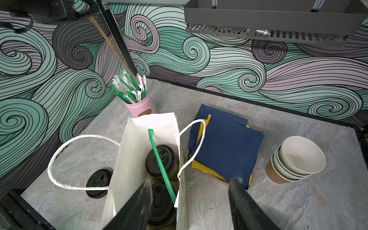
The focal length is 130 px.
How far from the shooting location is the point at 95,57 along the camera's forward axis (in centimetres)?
65.6

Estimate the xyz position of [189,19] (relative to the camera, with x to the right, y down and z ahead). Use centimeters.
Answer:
(-0.1, -25.4, 37.4)

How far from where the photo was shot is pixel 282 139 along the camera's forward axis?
0.52 metres

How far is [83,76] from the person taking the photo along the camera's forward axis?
0.63 metres

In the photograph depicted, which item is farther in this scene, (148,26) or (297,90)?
(148,26)

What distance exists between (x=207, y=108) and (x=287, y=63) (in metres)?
0.34

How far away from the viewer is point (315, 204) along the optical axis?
38.7 cm

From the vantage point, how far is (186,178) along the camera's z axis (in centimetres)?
46.3

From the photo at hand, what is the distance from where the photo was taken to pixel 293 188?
16.38 inches

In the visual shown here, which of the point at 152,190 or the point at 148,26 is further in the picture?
the point at 148,26

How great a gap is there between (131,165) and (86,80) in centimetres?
58.6

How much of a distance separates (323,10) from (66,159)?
99.7 centimetres

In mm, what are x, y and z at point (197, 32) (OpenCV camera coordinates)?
(25, -230, 395)

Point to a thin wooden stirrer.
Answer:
(111, 45)

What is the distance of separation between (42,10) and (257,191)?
0.65 metres

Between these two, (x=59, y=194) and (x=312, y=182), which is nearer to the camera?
(x=312, y=182)

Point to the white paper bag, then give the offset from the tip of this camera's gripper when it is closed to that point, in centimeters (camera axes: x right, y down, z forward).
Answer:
(135, 143), offset (-13.1, 1.9, 22.3)

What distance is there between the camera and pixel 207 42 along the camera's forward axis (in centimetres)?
56.6

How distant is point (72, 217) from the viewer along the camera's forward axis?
0.43m

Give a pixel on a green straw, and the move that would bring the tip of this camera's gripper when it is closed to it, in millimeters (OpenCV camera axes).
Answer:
(160, 165), offset (-68, 69, 221)
